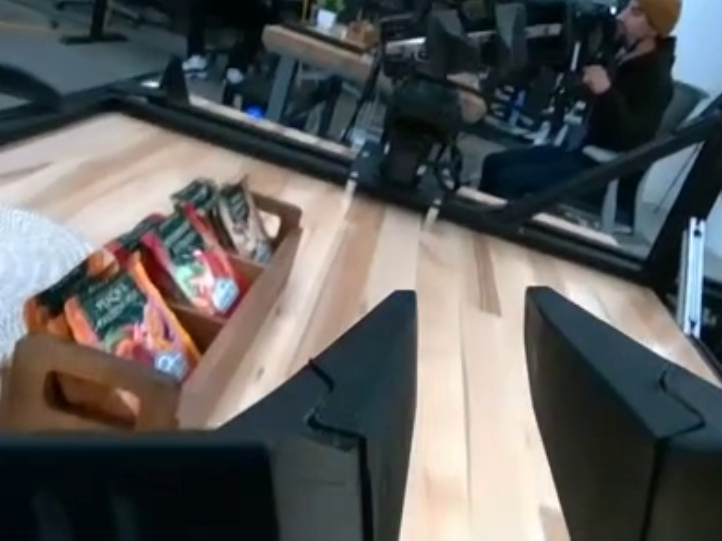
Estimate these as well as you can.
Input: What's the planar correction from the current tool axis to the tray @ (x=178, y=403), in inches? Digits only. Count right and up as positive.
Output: [-4.6, -4.3]
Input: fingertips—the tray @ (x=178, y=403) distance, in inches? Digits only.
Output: 7.8
